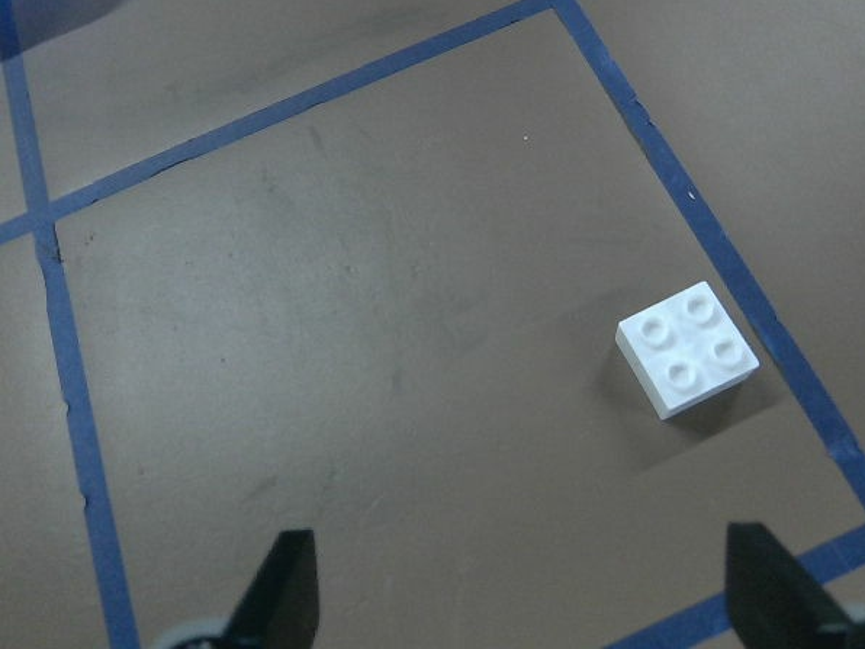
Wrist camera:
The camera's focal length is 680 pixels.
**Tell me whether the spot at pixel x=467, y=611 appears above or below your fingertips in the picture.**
below

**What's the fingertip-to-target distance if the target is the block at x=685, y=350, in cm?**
8.6

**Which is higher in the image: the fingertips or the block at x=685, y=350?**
the block at x=685, y=350

